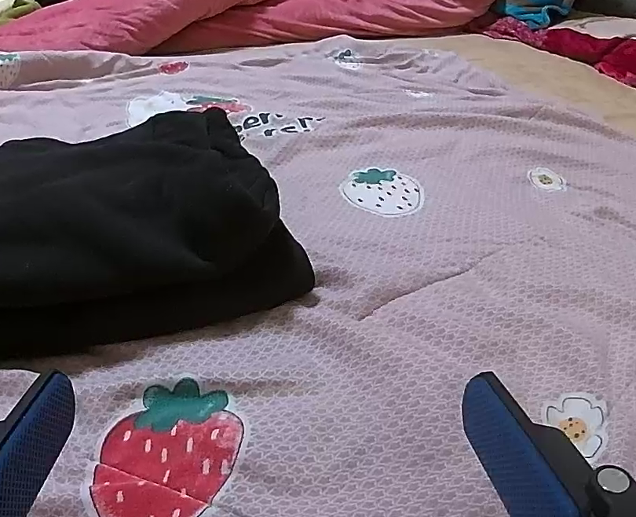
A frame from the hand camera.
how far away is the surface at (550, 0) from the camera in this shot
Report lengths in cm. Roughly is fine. 107 cm
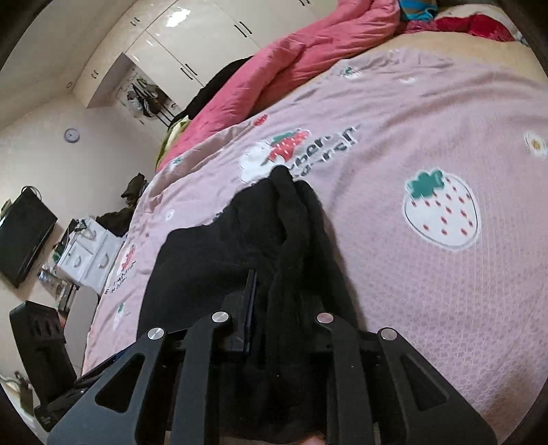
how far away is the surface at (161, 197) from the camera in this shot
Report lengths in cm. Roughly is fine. 61 cm
